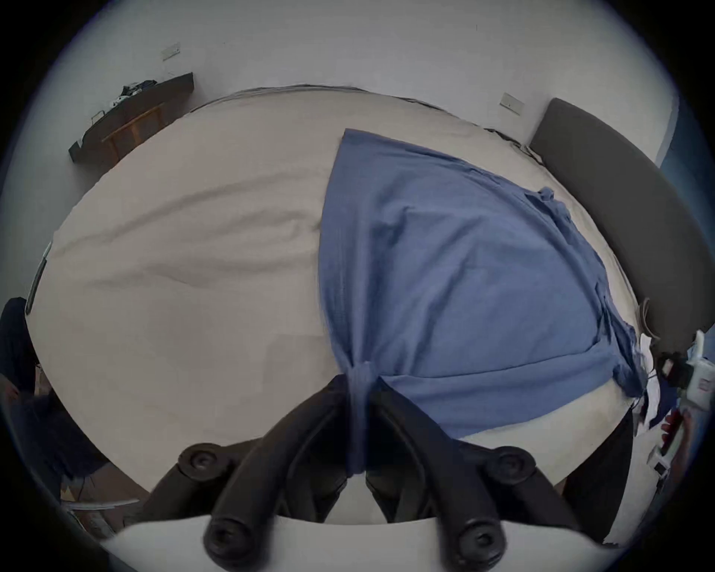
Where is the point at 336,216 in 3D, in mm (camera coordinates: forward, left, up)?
(211, 22, 72)

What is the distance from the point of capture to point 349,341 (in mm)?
146

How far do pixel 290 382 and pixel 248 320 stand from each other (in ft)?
0.18

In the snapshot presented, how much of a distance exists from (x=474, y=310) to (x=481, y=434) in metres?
0.11

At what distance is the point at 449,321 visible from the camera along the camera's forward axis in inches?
6.57

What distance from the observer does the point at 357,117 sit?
1.521 ft

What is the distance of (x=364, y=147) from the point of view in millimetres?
327

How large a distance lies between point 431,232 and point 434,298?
3.40 inches

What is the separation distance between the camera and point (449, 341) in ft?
0.52

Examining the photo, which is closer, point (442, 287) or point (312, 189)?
point (442, 287)

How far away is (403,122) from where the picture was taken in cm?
50.1

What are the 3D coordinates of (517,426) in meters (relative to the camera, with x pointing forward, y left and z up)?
(0.127, -0.145, -0.127)

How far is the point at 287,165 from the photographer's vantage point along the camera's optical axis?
0.864 ft

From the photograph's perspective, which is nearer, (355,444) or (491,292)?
(355,444)

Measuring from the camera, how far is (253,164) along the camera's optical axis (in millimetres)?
259

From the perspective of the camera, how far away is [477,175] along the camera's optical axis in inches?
13.77

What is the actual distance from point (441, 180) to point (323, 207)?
21.4 cm

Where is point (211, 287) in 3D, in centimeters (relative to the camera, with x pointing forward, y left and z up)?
(15.0, 12.2, 0.0)

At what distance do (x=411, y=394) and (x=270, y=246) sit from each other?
0.17 metres

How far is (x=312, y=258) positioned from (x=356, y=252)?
3.9 cm

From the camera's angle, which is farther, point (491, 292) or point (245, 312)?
point (491, 292)

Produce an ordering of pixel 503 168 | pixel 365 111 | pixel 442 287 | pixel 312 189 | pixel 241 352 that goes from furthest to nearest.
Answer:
pixel 365 111, pixel 503 168, pixel 312 189, pixel 442 287, pixel 241 352

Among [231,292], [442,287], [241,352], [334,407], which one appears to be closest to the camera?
[334,407]
